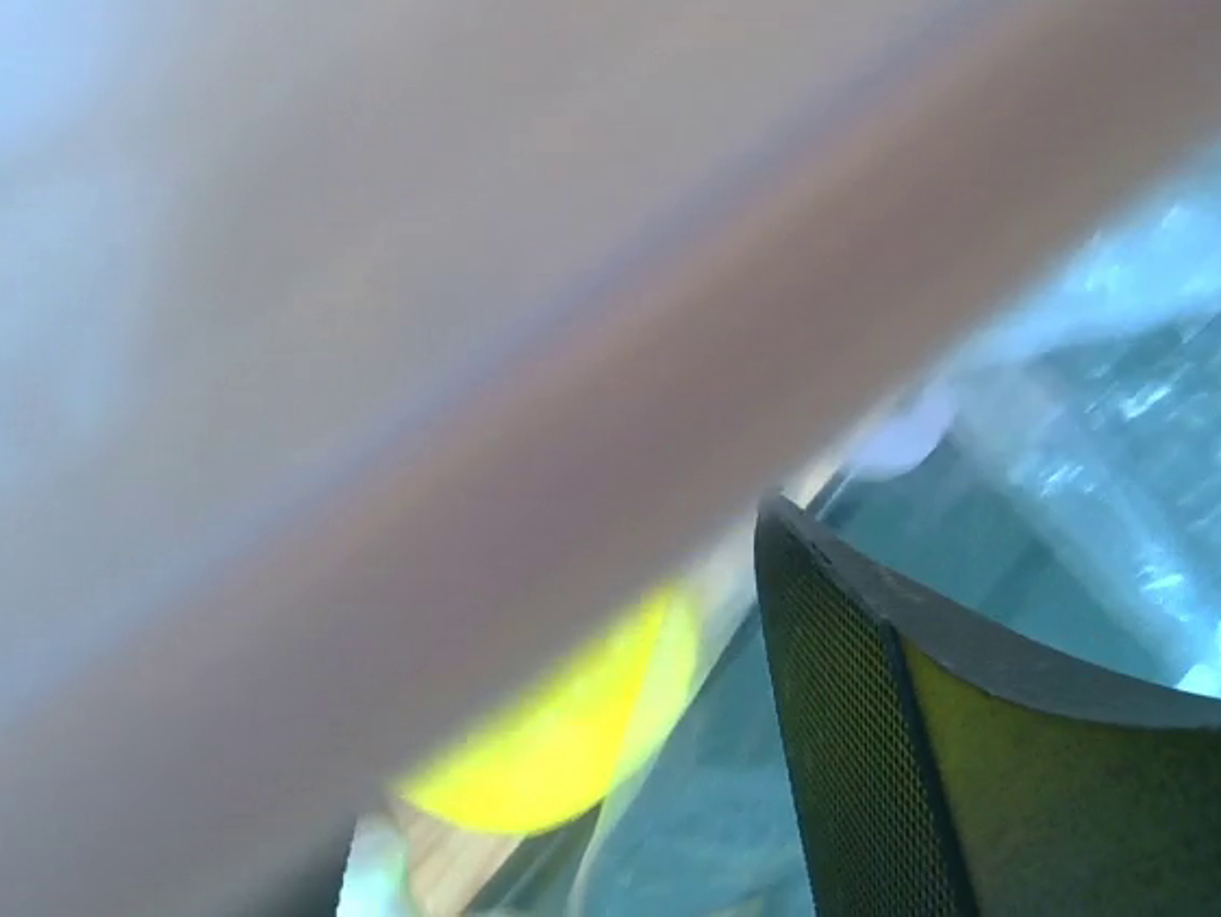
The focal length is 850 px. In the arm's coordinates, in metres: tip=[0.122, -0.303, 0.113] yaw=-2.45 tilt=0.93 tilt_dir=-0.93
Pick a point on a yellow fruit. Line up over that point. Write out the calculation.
Yellow fruit: at (550, 744)
Where the gripper would land: (555, 492)
Gap right in the image: about -0.001 m
Gap up in the image: about -0.075 m
Image right, in the arm's axes = (cos(yaw), sin(yaw)) = (cos(-2.45), sin(-2.45)) = (-0.770, -0.638)
Image up, in the arm's axes = (-sin(yaw), cos(yaw)) = (0.638, -0.770)
Move = gap right * image right + gap up * image up = -0.001 * (-0.770, -0.638) + (-0.075) * (0.638, -0.770) = (-0.047, 0.058) m
New position = tip + move = (0.122, -0.303) + (-0.047, 0.058) = (0.075, -0.245) m
Distance to move = sqrt((-0.047)^2 + 0.058^2) = 0.075 m
Lined up before moving (within 0.02 m)? 0.075 >= 0.02, so no
